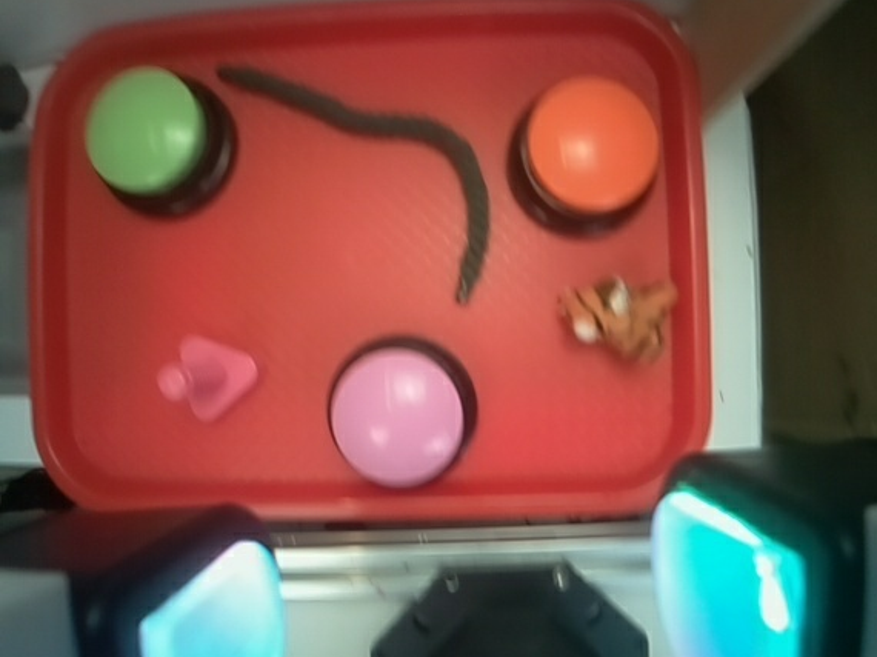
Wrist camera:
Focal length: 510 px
[request] 130 mm of clearance, enough for the pink button?
[reply] Yes
[request] What distance is there between the pink button at (396, 414) and the bolt at (205, 380) in mm? No need to be exact.
[reply] 108
